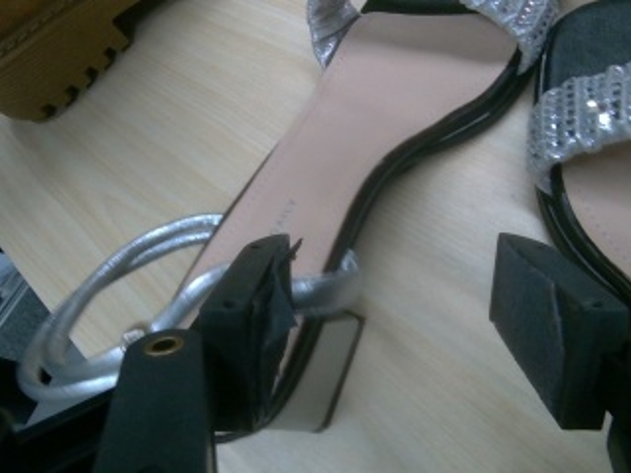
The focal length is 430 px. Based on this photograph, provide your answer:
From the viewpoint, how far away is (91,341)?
0.737 ft

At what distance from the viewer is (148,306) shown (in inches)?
8.51

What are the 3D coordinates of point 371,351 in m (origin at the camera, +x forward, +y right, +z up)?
(0.165, 0.022, -0.045)

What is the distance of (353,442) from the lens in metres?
0.158

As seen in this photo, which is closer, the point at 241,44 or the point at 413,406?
the point at 413,406

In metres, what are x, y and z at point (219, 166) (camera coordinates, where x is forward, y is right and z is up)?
(0.222, -0.048, 0.035)

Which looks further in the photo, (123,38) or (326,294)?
(123,38)

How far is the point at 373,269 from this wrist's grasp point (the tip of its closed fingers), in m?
0.063

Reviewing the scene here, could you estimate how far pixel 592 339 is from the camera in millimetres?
67

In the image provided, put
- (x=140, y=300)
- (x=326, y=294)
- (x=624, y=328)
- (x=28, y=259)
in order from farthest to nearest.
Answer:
(x=28, y=259) > (x=140, y=300) > (x=326, y=294) > (x=624, y=328)

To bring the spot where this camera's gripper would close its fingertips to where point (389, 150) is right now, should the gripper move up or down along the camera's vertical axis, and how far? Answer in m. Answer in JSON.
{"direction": "up", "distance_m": 0.042}

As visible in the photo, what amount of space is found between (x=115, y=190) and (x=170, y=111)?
0.176 feet

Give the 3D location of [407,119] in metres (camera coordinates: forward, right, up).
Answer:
(0.173, 0.038, 0.048)

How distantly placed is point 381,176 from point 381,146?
1.5 centimetres

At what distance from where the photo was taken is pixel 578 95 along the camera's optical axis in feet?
0.434

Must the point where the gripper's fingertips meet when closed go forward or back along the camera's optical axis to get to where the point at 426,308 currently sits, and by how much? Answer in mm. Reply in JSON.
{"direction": "forward", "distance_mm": 50}

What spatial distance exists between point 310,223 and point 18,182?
226 mm

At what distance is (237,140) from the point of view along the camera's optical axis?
0.222m

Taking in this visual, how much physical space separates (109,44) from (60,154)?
2.96 inches

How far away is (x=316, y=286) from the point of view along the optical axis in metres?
0.133

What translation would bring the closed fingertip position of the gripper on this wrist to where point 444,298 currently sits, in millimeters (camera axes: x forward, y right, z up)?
(48, 30, -15)

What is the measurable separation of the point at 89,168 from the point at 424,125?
198mm

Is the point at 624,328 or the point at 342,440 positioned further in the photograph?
the point at 342,440

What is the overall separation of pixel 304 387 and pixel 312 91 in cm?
13.9

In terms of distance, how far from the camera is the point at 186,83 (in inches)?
9.81

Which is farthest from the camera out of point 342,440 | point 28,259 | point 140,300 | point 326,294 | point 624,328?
point 28,259

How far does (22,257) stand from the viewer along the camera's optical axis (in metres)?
0.263
